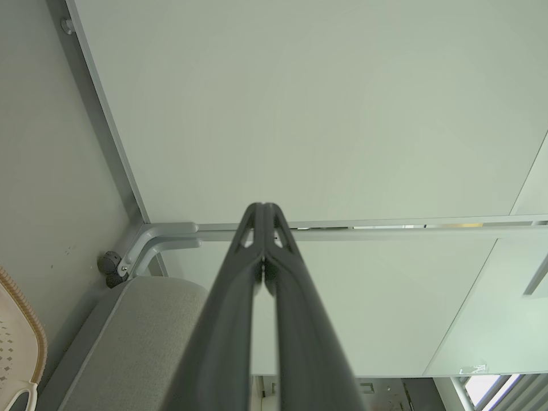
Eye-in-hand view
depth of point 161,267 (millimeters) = 1026
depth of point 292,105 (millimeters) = 737
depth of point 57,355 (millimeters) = 594
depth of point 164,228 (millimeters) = 928
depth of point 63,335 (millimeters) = 616
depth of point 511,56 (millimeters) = 673
